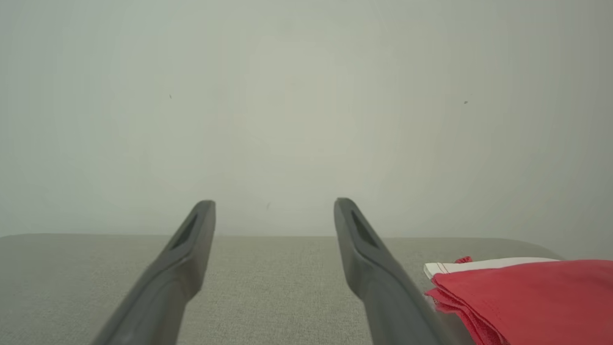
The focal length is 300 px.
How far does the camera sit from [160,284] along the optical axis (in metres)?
0.07

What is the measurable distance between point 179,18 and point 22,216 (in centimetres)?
67.2

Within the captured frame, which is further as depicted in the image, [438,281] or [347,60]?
[347,60]

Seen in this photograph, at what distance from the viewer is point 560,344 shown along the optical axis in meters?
0.21

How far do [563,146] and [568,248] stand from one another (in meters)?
0.21

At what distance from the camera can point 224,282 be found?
0.37 metres

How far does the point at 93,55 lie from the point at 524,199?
92.4 cm

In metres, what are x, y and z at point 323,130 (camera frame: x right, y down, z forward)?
(0.032, -0.083, 0.614)

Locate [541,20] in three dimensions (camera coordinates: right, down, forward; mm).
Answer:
(394, -255, 540)

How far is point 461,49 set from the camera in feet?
1.84

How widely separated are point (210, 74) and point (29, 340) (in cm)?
50.9

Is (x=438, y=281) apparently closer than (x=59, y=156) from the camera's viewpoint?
Yes

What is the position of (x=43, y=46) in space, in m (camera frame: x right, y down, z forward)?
(-0.568, -0.276, 0.621)

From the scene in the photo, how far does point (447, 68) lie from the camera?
0.57 metres

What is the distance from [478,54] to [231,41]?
44.6 cm

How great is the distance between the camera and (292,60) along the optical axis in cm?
58.8

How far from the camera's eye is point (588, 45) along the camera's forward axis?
1.774ft

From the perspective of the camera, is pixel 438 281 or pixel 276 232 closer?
pixel 438 281

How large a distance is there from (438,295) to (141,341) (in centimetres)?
30.0

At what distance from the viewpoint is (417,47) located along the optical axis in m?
0.57

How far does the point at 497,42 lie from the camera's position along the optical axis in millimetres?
554
